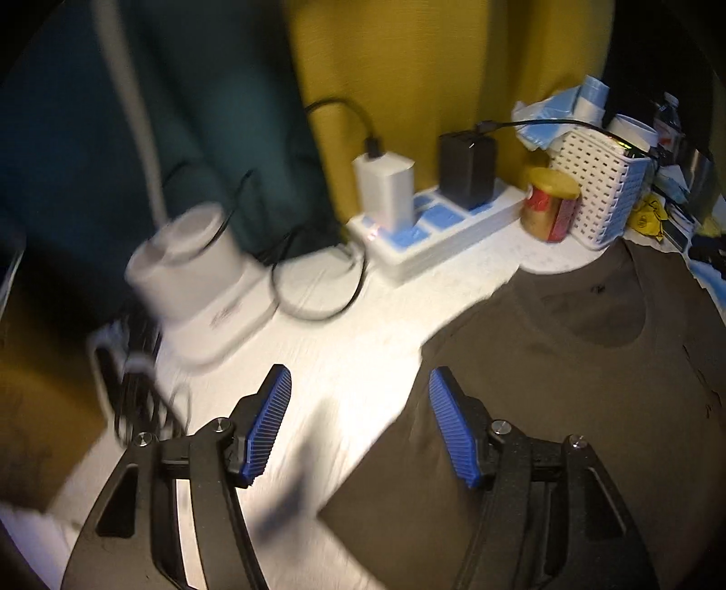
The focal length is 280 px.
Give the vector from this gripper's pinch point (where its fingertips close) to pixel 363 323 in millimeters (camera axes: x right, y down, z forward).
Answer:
(2, -19, 67)

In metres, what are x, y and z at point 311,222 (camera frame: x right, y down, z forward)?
(-0.045, -0.073, 0.248)

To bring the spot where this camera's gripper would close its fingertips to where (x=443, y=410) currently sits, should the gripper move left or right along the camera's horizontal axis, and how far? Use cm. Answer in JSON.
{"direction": "right", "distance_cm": 3.1}

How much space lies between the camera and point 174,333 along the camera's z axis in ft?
0.624

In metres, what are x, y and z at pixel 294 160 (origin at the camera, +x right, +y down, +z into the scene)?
(-0.052, -0.111, 0.196)

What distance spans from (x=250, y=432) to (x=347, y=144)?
0.196 metres

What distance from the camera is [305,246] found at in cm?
25.3

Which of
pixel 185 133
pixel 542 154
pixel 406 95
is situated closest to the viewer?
pixel 185 133

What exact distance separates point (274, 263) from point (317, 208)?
6.3 centimetres

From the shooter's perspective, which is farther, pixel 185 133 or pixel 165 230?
pixel 165 230

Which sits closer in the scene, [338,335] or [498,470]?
[498,470]

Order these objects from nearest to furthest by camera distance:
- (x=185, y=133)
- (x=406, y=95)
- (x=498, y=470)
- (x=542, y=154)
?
(x=498, y=470) < (x=185, y=133) < (x=406, y=95) < (x=542, y=154)

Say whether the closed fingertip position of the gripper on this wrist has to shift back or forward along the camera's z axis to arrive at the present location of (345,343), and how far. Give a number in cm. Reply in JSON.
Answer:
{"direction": "forward", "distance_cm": 5.8}

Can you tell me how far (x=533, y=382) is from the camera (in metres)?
0.141

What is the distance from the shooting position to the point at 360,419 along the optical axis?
15.3 cm

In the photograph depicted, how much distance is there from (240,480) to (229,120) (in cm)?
20.3

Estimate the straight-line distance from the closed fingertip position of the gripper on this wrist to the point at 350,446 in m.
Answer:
0.050

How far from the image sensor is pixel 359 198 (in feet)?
0.735

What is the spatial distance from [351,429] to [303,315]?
93mm

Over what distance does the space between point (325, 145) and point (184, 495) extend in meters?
0.264

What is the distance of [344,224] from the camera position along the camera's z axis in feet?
0.788

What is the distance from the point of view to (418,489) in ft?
0.382

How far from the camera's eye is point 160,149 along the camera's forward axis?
0.130 metres

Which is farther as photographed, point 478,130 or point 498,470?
point 478,130

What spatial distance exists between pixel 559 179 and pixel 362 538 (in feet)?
1.058

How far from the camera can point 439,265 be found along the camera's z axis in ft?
0.742

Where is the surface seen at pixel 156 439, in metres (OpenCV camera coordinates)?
(-0.067, 0.045, 0.064)
